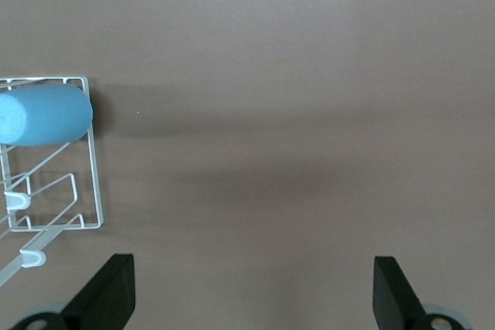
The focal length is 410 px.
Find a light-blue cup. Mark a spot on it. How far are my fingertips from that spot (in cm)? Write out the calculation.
Where the fingertips would meet: at (256, 262), depth ≈ 16.4 cm
Light-blue cup: at (51, 114), depth ≈ 46.4 cm
Forward = object depth - fingertip depth = 46.4 - 16.4 = 30.0 cm
Right of the fingertips ≈ -25.4 cm
Down from the fingertips ≈ -5.6 cm
Straight-line distance = sqrt(forward^2 + right^2 + down^2) = sqrt(30.0^2 + (-25.4)^2 + (-5.6)^2) = 39.7 cm
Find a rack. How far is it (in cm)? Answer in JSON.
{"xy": [46, 188], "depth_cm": 59.7}
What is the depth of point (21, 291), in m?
0.631
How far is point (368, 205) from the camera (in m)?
0.622
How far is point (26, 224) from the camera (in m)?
0.604
